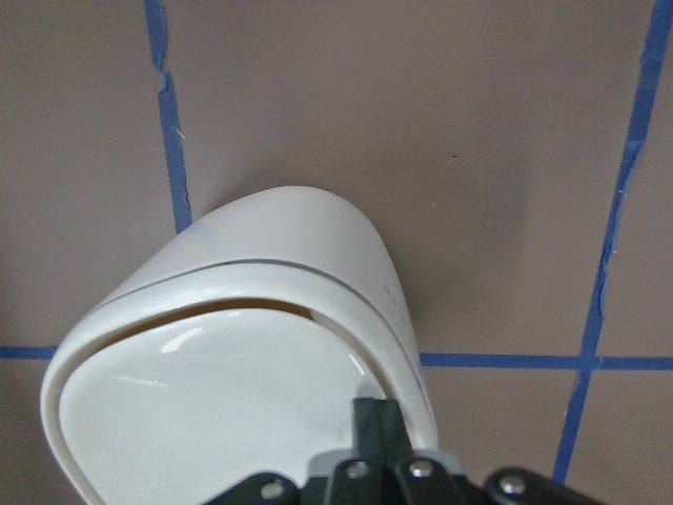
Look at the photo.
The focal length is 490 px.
camera depth of the trash can seen at [274, 231]: 18.0 cm.
the trash can seen at [274, 231] ↔ the spot at [398, 38] distance: 12.1 cm.
the spot at [9, 265] distance to camera: 29.2 cm.
the spot at [279, 140] distance from viewpoint: 25.6 cm.
which nearer the spot at [172, 17] vs the spot at [641, 460]: The spot at [172, 17].
the spot at [300, 95] depth estimate: 24.6 cm.
the spot at [398, 38] depth value: 23.4 cm.
